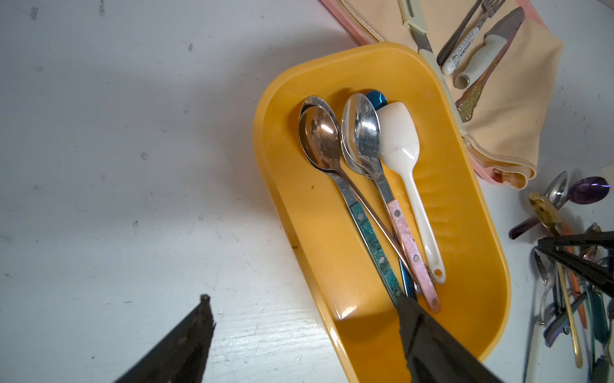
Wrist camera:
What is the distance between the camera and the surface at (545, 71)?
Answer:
11.8 inches
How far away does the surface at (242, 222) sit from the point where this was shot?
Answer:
7.2 inches
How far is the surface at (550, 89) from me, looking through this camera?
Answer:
11.3 inches
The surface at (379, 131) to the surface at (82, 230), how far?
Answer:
9.6 inches
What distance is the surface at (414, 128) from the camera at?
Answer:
8.1 inches
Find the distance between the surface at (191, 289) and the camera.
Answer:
6.6 inches
